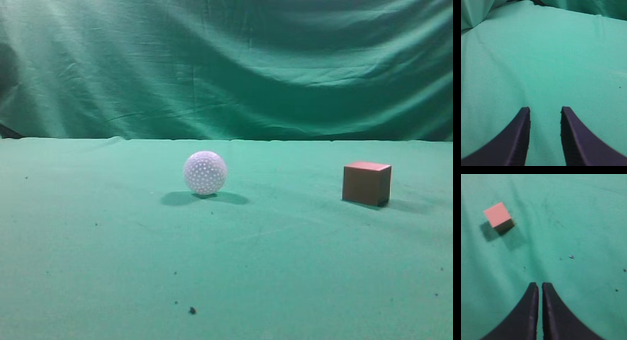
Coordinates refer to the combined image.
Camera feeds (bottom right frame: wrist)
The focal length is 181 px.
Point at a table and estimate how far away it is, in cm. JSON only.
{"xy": [599, 218], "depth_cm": 29.5}
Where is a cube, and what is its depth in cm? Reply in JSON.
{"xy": [498, 217], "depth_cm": 26.8}
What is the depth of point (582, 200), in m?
0.304
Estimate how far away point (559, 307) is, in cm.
8.5
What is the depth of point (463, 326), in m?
0.261
